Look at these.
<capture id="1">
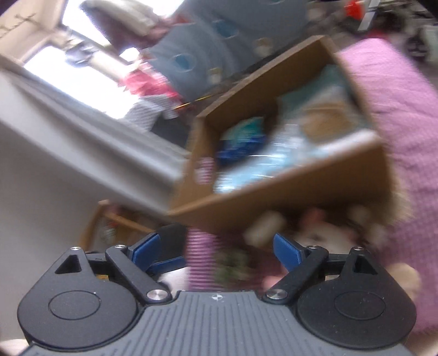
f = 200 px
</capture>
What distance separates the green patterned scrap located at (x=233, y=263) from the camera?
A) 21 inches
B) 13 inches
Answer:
B
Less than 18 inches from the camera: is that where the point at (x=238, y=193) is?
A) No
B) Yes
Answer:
B
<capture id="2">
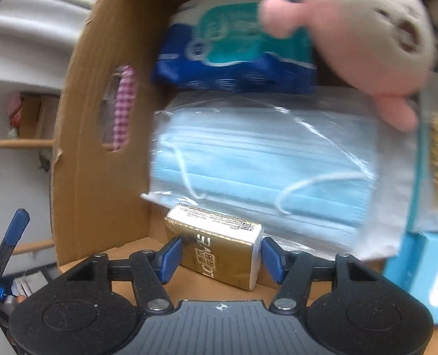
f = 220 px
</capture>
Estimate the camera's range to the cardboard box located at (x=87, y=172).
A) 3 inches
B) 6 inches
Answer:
B
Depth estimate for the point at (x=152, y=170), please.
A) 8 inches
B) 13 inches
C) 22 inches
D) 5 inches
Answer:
A
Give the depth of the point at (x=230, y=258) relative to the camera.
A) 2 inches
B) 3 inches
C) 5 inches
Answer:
C
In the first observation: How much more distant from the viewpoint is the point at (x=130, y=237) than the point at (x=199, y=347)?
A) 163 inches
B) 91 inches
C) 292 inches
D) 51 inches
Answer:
D
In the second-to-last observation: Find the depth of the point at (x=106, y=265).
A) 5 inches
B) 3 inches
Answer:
B
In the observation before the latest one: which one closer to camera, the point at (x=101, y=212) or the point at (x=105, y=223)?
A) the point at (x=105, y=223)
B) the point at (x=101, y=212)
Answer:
B
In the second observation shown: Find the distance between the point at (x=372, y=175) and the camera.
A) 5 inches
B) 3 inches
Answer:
A
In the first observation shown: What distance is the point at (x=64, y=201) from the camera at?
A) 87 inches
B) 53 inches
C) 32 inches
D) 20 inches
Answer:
B
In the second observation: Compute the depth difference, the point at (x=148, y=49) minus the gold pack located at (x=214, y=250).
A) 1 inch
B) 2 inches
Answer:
B
